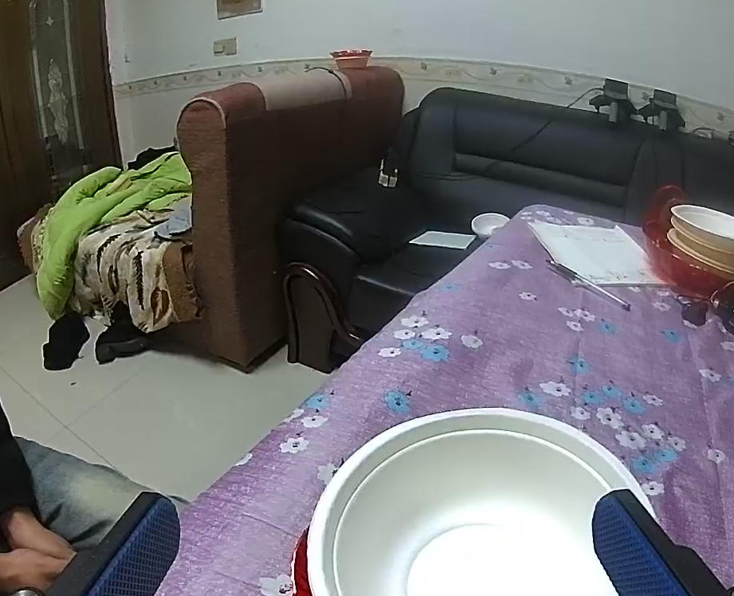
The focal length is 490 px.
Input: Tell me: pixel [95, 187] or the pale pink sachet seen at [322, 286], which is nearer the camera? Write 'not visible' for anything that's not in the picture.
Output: not visible
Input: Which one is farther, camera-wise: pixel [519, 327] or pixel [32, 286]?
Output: Pixel [32, 286].
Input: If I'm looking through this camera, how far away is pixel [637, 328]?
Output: 50 cm.
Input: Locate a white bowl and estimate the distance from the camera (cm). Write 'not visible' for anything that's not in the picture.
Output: [473, 562], 21 cm
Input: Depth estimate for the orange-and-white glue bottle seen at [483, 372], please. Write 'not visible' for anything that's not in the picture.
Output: not visible
